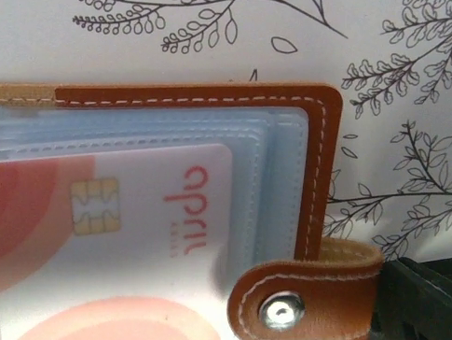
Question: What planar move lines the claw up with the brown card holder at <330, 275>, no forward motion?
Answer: 2.8 centimeters to the right, 1.0 centimeters up

